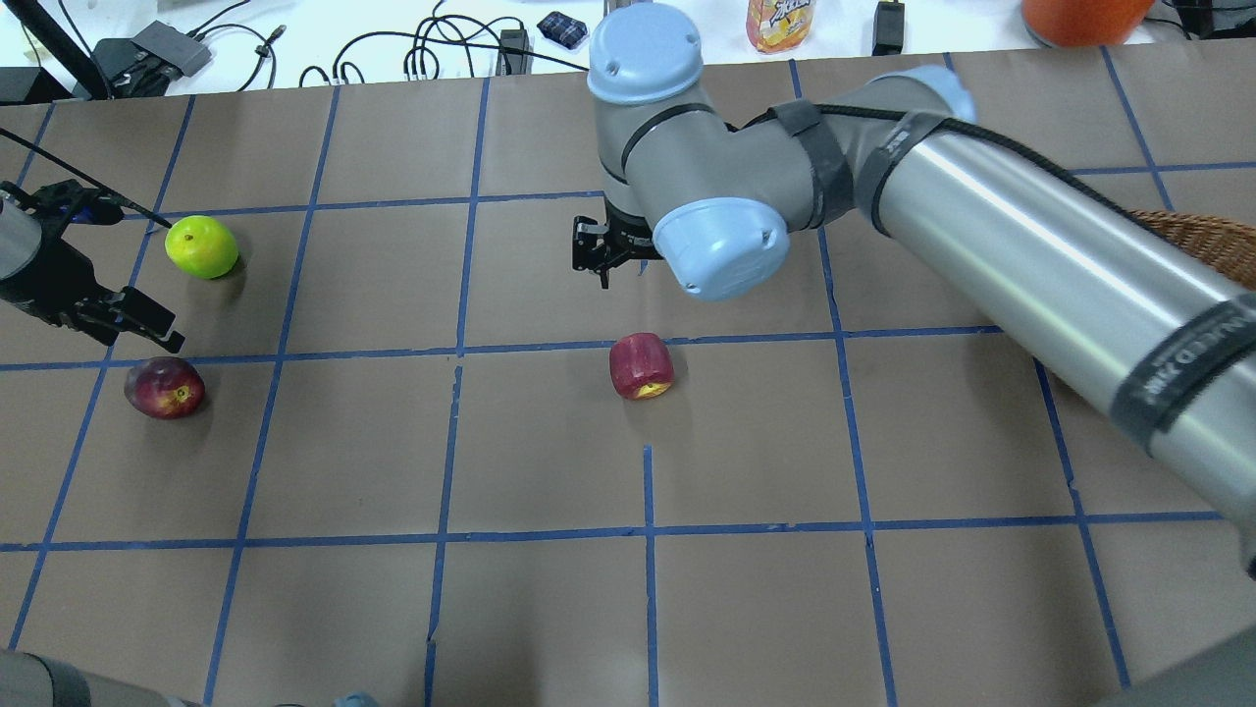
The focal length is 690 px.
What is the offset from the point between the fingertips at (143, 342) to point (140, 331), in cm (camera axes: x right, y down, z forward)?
4.0, -1.0, -6.1
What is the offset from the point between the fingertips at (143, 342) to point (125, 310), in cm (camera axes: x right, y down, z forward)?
5.3, -3.0, -10.1
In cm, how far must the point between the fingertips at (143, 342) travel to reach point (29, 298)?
14.9
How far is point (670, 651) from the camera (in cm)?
72.8
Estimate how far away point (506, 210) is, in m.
0.984
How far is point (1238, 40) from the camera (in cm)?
104.0
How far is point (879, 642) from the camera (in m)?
0.724
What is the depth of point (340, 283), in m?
0.947
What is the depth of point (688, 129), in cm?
43.8
